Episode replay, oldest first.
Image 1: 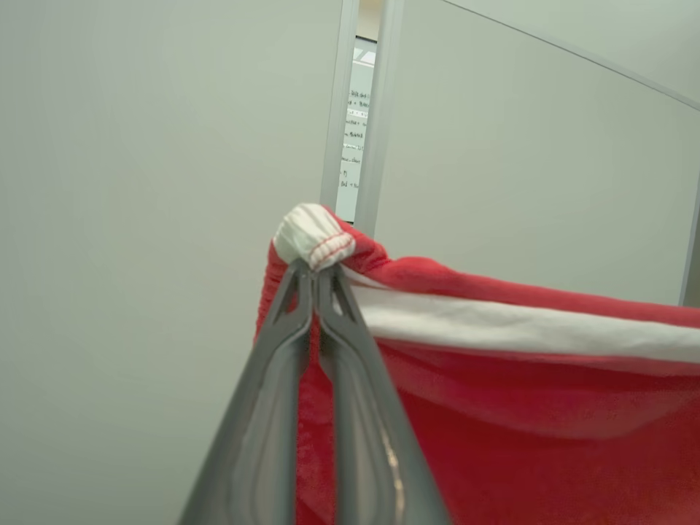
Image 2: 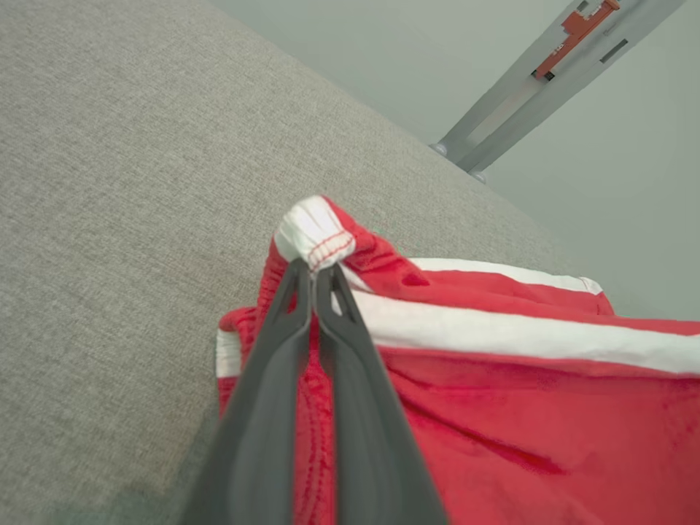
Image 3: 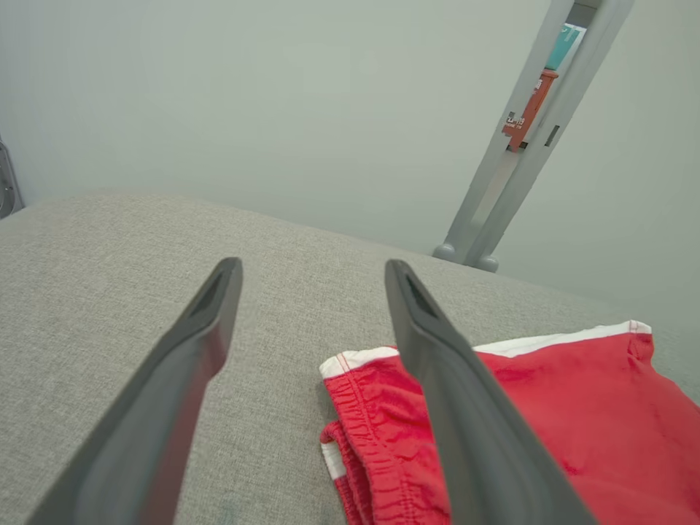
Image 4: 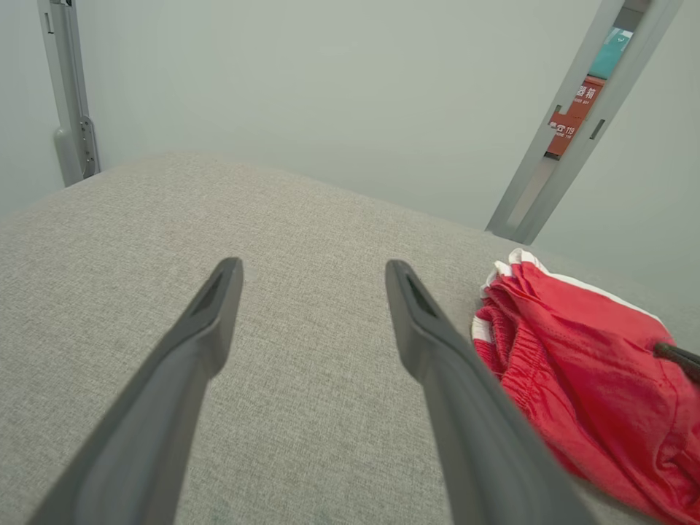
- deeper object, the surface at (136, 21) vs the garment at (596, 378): The surface at (136, 21)
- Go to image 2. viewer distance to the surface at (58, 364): 4.2 in
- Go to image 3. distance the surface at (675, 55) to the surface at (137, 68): 33.2 in
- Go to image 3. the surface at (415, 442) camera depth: 7.6 in
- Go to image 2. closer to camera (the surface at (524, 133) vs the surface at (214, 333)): The surface at (214, 333)
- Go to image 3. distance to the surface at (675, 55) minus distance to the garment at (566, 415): 10.7 in
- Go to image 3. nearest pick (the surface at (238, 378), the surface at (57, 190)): The surface at (238, 378)
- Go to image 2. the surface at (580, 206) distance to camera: 26.3 in
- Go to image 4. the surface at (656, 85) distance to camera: 23.1 in
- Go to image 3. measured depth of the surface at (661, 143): 23.5 in
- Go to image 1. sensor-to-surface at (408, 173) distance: 25.8 in
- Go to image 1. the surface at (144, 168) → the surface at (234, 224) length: 6.2 in
